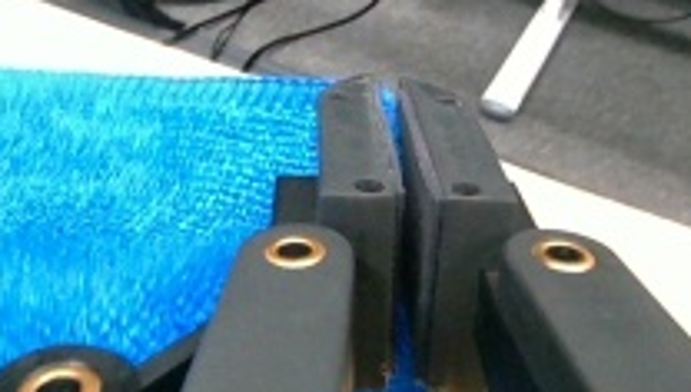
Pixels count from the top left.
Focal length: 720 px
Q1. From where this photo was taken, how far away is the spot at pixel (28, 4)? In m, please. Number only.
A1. 0.439

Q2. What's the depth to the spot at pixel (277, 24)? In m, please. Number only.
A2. 1.494

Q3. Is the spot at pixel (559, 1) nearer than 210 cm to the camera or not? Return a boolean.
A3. true

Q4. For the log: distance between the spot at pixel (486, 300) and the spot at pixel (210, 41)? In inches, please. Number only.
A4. 56.3

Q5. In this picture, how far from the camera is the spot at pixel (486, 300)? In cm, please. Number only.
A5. 7.7

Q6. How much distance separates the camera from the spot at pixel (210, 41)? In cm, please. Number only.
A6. 144.0

